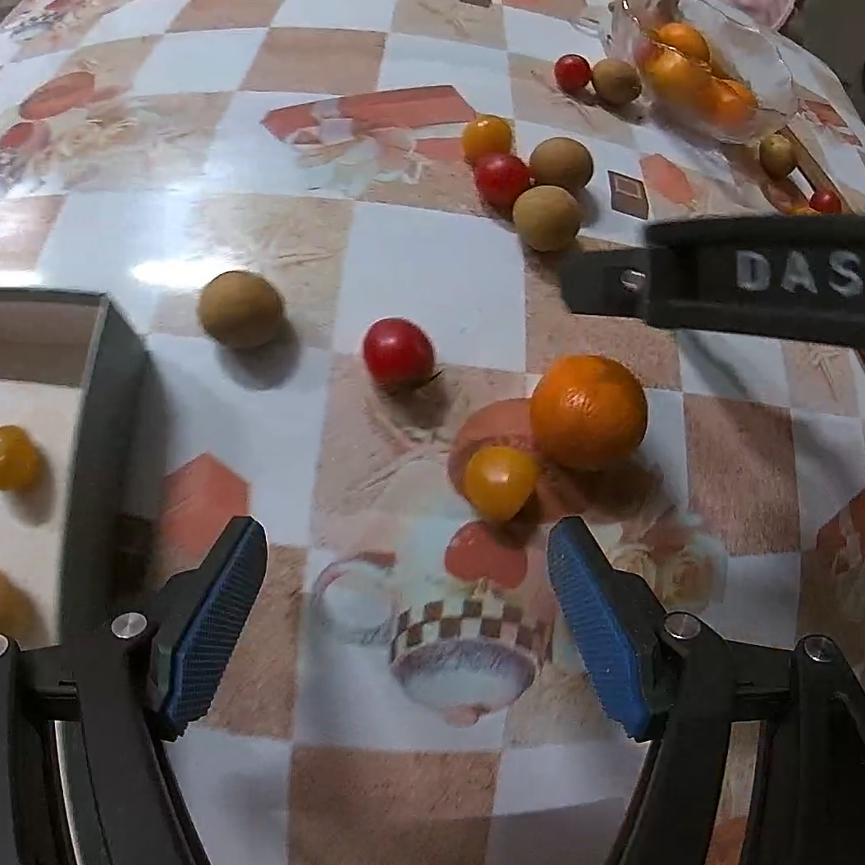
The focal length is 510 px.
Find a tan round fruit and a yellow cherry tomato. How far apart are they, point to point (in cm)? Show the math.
Tan round fruit: at (239, 310), depth: about 14.5 cm
Yellow cherry tomato: at (499, 477), depth: about 14.3 cm
Difference across the image: about 9.1 cm
Depth difference = 14.5 - 14.3 = 0.2 cm
Total distance = sqrt(difference across the image^2 + depth difference^2) = sqrt(9.1^2 + 0.2^2) = 9.1 cm
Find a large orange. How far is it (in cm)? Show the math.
Location: (586, 406)
Edge pixels: (588, 355), (588, 469)
Apparent size = 469 - 355 = 114 px
Actual size: about 3.4 cm
Distance = focal length * actual size / apparent size = 510 * 3.4 / 114 = 15.2 cm
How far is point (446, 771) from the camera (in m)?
0.127
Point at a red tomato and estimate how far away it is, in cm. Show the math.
Location: (399, 351)
Edge pixels: (363, 356), (432, 346)
Apparent size = sqrt((432 - 363)^2 + (356 - 346)^2) = 70 px
Actual size: about 2.1 cm
Distance = focal length * actual size / apparent size = 510 * 2.1 / 70 = 15.3 cm
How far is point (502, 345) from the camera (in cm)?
17.4
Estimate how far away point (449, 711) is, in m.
0.134
